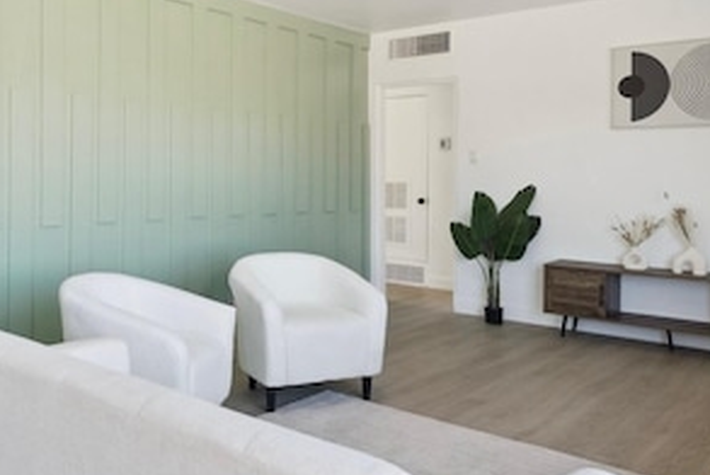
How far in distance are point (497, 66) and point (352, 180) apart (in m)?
1.64

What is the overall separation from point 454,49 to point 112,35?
132 inches

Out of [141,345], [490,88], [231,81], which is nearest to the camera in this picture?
[141,345]

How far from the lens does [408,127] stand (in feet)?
25.5

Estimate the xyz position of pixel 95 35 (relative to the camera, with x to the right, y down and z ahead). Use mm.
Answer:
(-1673, -1306, 3936)

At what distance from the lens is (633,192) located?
5.68 meters

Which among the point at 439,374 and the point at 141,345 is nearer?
the point at 141,345

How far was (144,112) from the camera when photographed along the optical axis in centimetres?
434

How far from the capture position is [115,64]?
408 cm

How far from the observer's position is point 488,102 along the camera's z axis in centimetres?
619

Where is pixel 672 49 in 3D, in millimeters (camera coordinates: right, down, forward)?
(2297, -1442, 5434)

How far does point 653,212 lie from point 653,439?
239 centimetres

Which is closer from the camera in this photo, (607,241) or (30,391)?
(30,391)

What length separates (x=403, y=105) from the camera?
306 inches

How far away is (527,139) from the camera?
605 cm

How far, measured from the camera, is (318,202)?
608cm

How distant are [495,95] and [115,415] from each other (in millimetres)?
5388

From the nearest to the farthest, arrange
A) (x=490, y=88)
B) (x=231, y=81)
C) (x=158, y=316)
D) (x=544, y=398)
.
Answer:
(x=158, y=316), (x=544, y=398), (x=231, y=81), (x=490, y=88)

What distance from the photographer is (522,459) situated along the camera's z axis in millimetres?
3319

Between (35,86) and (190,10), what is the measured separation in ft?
4.74

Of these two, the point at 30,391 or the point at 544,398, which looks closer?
the point at 30,391

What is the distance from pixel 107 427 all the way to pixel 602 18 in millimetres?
5400

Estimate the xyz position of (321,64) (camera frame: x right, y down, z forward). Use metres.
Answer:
(-0.34, -1.59, 5.99)
